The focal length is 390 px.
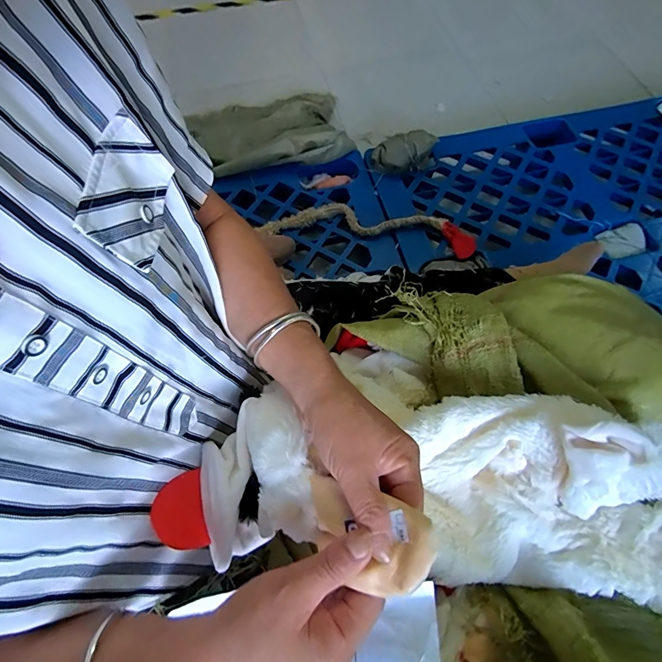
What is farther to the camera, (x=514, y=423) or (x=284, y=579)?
(x=514, y=423)

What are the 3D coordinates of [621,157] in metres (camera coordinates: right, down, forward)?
(0.884, -0.529, 1.182)

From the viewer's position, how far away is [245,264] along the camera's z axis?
1.174ft

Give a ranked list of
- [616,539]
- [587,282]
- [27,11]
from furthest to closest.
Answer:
1. [587,282]
2. [616,539]
3. [27,11]

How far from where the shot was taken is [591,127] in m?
1.24

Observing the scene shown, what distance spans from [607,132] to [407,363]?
125.3 centimetres

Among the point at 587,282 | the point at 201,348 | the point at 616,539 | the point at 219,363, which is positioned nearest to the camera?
the point at 201,348

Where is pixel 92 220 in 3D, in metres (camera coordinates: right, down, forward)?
(-0.128, -0.059, 0.209)

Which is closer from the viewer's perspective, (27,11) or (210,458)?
(27,11)

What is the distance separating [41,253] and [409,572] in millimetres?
270

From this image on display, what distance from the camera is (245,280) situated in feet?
1.15

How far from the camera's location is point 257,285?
0.35 meters

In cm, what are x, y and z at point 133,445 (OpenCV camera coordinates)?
(-13.7, 7.9, 26.9)

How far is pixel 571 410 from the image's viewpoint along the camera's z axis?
0.39 metres

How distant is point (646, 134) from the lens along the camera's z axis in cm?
120.6

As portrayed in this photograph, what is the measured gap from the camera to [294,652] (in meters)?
0.22

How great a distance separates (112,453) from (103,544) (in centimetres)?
7.2

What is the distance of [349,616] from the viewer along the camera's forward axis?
0.24 meters

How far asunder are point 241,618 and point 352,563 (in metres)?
0.07

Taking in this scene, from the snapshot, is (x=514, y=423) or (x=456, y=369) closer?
(x=514, y=423)

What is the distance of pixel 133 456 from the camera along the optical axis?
26.7 cm

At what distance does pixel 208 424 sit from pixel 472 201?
1038 mm

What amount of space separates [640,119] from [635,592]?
4.738 ft
